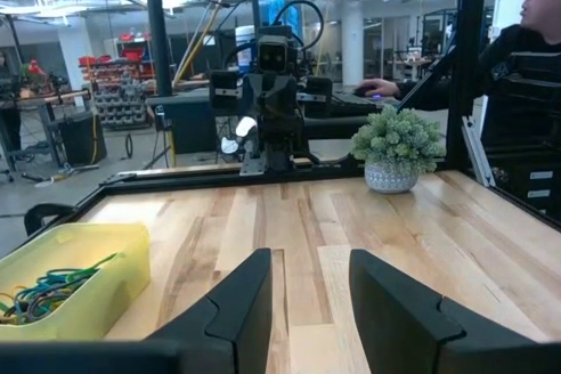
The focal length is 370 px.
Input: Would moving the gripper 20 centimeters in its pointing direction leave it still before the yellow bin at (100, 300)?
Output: no
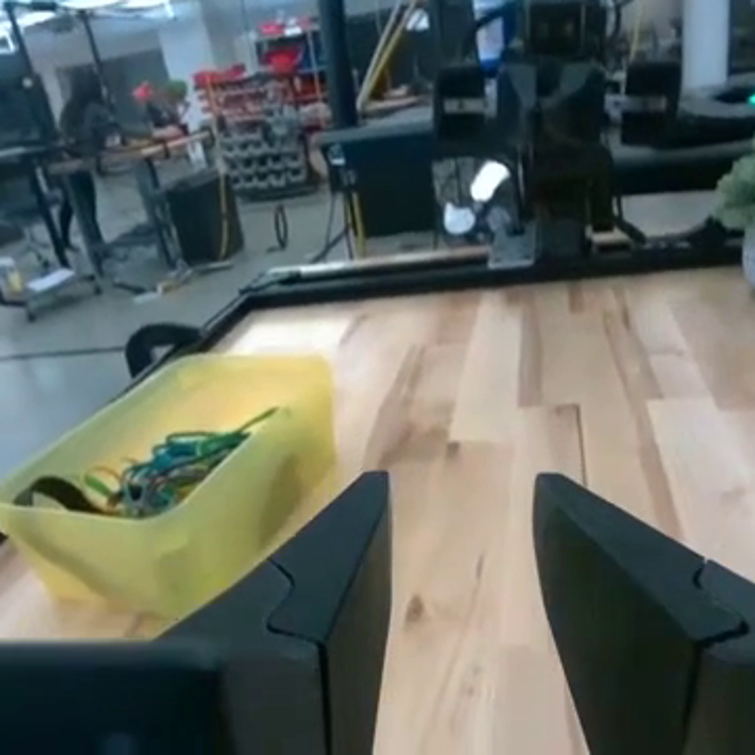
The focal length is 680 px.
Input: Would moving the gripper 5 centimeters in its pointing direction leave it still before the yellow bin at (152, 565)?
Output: yes
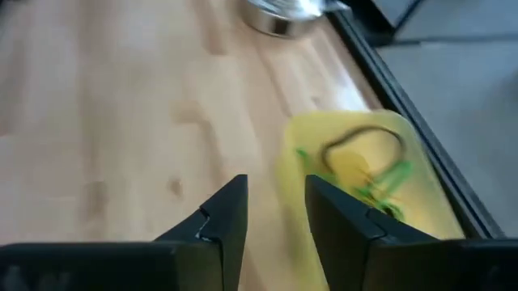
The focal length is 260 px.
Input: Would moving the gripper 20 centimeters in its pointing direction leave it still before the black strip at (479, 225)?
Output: no
